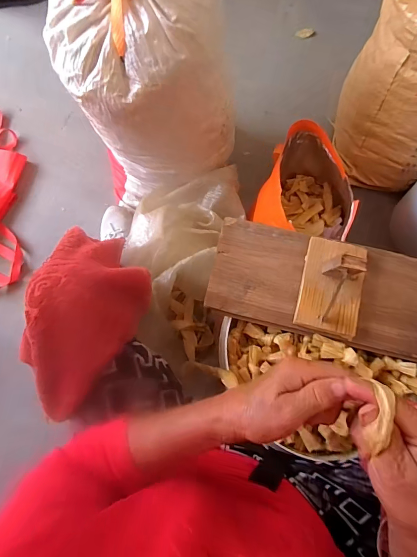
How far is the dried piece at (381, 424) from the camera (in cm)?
27.6
